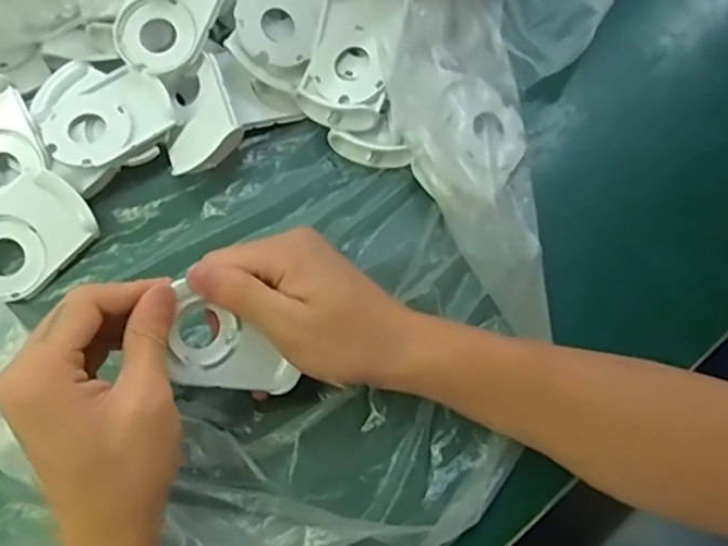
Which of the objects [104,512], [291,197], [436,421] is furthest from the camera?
[291,197]

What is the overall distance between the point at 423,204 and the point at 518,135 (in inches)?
3.11

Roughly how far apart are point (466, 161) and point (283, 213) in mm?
121

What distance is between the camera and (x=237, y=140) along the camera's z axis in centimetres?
40.0

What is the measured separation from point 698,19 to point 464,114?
21.1cm

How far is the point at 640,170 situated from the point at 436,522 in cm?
27.4

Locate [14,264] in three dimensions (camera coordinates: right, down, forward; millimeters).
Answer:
(-220, -5, 396)

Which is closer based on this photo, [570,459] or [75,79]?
[570,459]

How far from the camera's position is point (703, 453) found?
0.311 metres

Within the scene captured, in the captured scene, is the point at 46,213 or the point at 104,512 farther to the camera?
the point at 46,213

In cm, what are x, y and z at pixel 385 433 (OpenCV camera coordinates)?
(1.2, 8.9, 36.3)

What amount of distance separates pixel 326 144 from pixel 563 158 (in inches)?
6.41

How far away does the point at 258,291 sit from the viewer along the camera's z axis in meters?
0.309

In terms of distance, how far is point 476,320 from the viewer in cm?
38.7

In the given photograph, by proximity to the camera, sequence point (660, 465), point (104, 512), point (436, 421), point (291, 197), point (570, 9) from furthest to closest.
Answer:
point (570, 9)
point (291, 197)
point (436, 421)
point (660, 465)
point (104, 512)

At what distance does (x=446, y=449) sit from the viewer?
1.188ft

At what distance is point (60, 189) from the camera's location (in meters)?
0.385

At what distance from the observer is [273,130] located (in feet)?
1.424

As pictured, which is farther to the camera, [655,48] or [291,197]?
[655,48]

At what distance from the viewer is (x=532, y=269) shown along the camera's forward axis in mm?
378

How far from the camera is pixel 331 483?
34.7cm

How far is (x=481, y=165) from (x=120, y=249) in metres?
0.235

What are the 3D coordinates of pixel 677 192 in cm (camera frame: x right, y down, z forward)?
(21.2, -5.5, 44.4)
